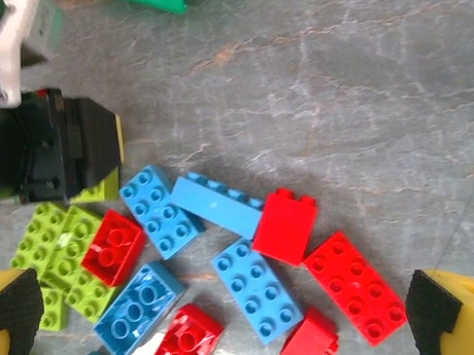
Which way does the light blue brick at pixel 170,227 slide in the picture if it's pulled toward the blue lego at pixel 262,296, right or left? -> right
If you average the pixel positions of the blue lego at pixel 262,296 and the light blue brick at pixel 170,227, is the result to the left or right of the blue lego at pixel 262,296? -> left
Suppose the image is rotated 180 degrees. Which of the light blue brick at pixel 170,227 or the blue lego at pixel 262,296 would end up nearer the top edge? -> the blue lego
